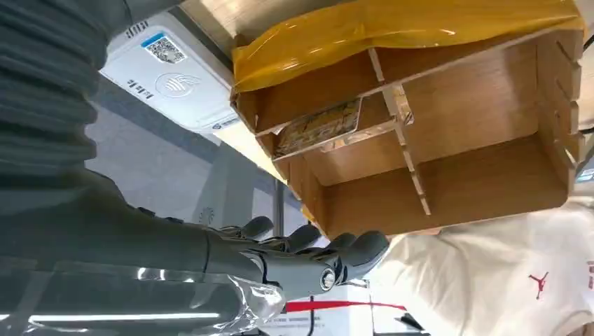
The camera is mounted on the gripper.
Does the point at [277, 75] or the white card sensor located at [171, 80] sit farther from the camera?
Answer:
The white card sensor located at [171, 80].
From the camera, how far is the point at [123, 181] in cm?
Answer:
About 223.9 cm.
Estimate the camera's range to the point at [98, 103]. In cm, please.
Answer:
About 140.0 cm.
